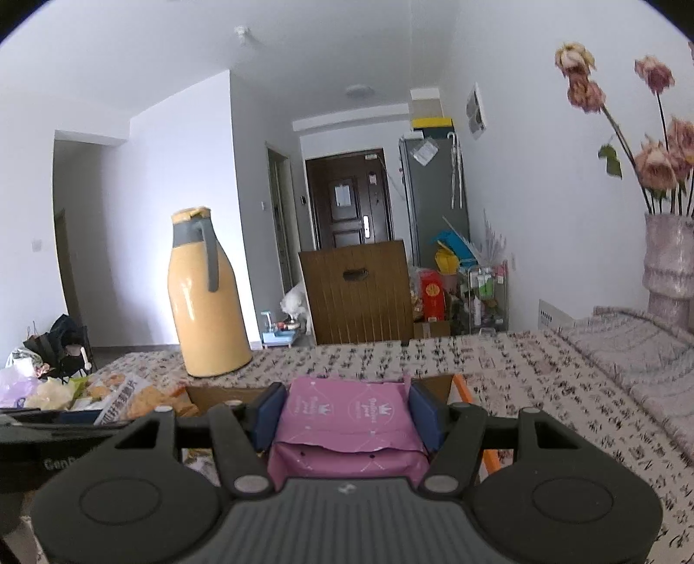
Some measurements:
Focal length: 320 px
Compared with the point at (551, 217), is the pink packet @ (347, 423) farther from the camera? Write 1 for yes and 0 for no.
0
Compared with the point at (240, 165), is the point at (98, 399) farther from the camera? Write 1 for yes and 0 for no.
0
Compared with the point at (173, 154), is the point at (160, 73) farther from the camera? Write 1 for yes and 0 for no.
0
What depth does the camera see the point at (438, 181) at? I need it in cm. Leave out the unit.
274
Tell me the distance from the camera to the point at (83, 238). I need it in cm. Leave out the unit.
296
